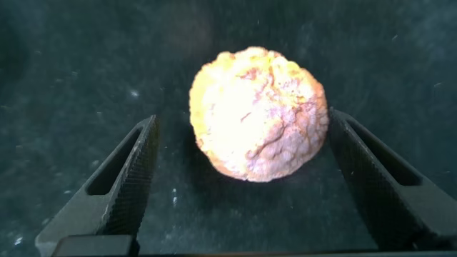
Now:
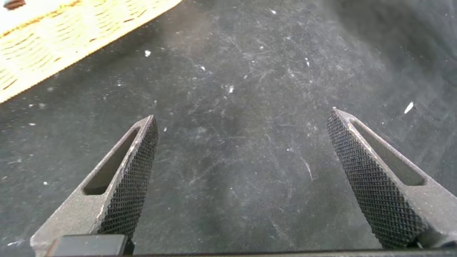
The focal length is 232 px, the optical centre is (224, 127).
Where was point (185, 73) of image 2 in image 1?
out of view
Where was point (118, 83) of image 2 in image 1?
out of view
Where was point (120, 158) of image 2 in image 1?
on the gripper
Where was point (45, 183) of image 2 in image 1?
out of view
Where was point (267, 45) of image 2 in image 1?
hidden
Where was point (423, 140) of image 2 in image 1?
out of view
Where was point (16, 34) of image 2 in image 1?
out of view
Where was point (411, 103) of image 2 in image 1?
out of view
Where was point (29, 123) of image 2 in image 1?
out of view
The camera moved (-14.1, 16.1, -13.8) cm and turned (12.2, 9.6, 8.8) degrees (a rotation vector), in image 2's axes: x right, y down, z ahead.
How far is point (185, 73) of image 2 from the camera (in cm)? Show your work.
Match in image 1: out of view, so can't triangulate
Estimated depth: about 23.3 cm
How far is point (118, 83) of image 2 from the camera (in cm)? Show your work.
Match in image 1: out of view, so can't triangulate
Estimated depth: about 21.5 cm
